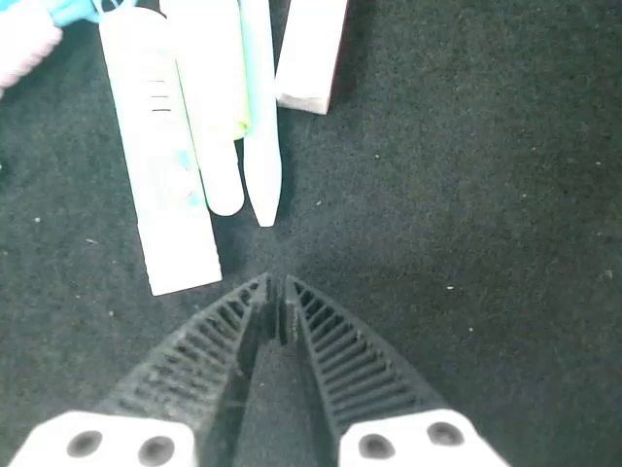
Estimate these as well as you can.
Query: Does the gap between the lens and the eraser located at (311, 53) exceed 6 centimetres? (yes/no)
Result: yes
Query: How far is pixel (290, 234) from me, looking through this camera? Reply in plain English.
Result: The distance from the camera to pixel (290, 234) is 14.1 centimetres.
Query: Based on this photo, what's the distance between the pale pen located at (259, 107) and pixel (290, 234)? Reply in plain English.
Result: Between the pale pen located at (259, 107) and pixel (290, 234), the distance is 4.1 centimetres.
Query: Taking depth into account, what's the distance between pixel (384, 139) and the eraser located at (311, 53)? Reply in plain English.
Result: The eraser located at (311, 53) lies at a distance from pixel (384, 139) of about 3.5 centimetres.
Query: Depth estimate for the pale pen located at (259, 107), please. Reply in plain English.
Result: By my estimate, the pale pen located at (259, 107) is 13.8 centimetres from the camera.
